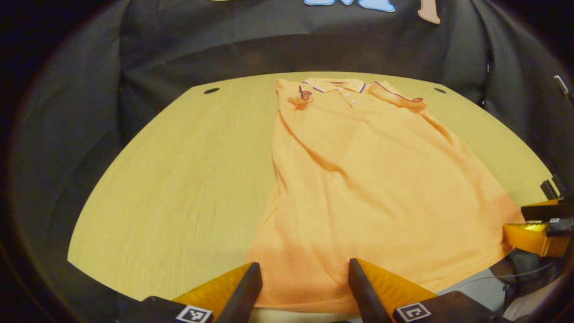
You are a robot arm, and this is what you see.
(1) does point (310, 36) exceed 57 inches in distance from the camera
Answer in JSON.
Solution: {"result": false}
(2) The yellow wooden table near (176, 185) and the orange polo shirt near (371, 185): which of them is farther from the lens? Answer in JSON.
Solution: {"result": "yellow wooden table"}
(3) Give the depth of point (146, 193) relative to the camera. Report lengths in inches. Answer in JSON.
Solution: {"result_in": 8.9}
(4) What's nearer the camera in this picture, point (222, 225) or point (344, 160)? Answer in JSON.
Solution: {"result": "point (222, 225)"}
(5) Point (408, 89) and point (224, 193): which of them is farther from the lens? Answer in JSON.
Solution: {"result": "point (408, 89)"}
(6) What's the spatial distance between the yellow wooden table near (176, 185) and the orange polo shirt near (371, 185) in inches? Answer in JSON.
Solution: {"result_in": 9.7}
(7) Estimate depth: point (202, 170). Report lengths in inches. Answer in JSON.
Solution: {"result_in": 10.0}
